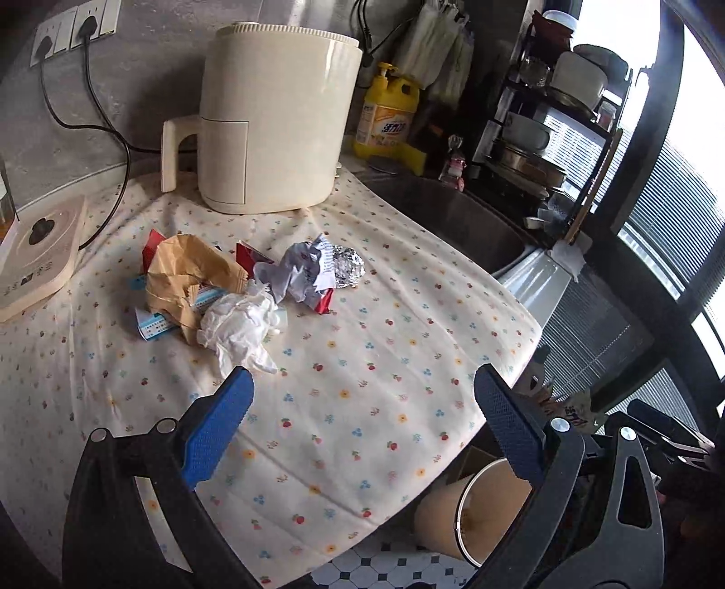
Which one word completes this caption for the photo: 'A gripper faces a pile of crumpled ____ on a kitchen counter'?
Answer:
trash
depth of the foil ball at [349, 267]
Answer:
About 11.1 inches.
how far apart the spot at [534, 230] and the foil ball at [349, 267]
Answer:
About 19.9 inches.
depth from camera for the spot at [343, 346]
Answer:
About 9.6 inches.
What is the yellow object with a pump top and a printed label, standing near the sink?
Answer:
bottle
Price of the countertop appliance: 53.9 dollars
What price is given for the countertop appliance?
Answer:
53.9 dollars
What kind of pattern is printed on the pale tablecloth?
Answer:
small colourful flowers and fruit
